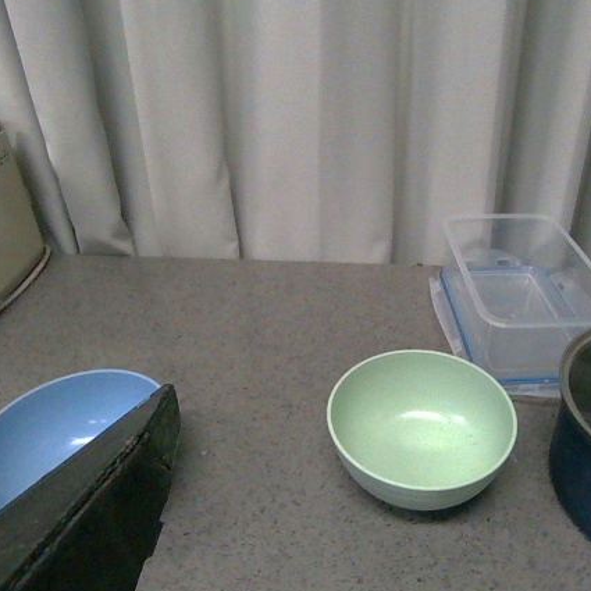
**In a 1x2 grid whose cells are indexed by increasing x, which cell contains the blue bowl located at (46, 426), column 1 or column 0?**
Column 0.

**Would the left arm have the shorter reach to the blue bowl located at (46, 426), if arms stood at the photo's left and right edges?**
Yes.

